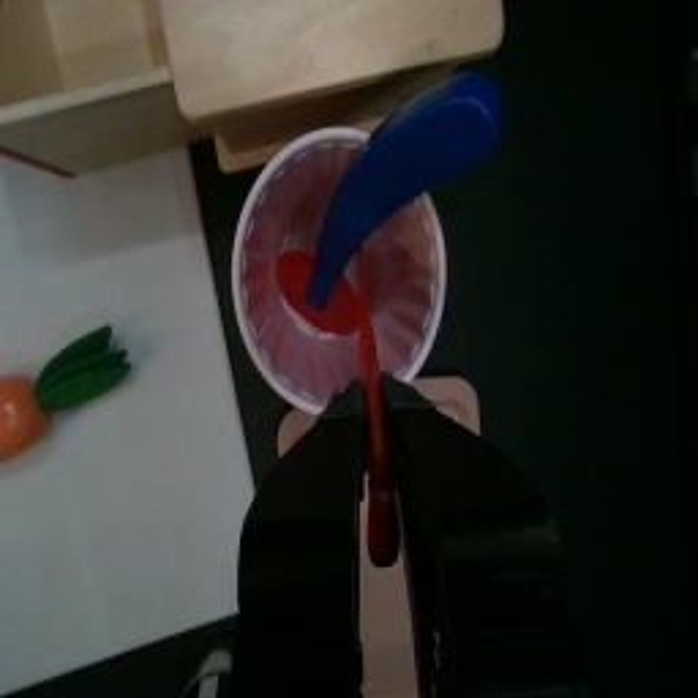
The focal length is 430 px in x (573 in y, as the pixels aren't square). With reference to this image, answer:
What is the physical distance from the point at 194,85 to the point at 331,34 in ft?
0.191

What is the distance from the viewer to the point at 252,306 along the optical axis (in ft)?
0.656

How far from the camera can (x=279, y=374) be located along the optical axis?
0.196m

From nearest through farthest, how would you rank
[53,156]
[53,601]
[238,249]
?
[238,249]
[53,156]
[53,601]

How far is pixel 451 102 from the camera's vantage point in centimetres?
14.0

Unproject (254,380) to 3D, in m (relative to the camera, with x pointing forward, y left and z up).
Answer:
(0.291, 0.063, -0.015)

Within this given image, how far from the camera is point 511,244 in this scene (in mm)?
308

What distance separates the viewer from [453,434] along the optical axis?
0.320 ft

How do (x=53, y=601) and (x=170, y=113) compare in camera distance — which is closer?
(x=170, y=113)

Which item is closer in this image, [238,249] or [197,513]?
[238,249]

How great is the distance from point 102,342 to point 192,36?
153 mm

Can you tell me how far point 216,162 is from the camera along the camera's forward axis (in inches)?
10.83

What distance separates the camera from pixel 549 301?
1.032 ft

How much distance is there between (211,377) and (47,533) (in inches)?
5.12

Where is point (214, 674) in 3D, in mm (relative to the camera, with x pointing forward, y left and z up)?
(289, 91, -166)

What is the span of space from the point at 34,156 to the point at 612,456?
0.408m

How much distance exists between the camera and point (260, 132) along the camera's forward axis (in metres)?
0.237

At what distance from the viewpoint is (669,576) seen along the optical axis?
1.131ft

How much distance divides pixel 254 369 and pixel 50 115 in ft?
0.501

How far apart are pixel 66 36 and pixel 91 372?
0.152 metres

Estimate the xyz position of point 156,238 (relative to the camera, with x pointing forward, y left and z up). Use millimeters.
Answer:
(272, 122, 53)

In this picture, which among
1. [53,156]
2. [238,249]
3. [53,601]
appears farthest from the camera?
[53,601]
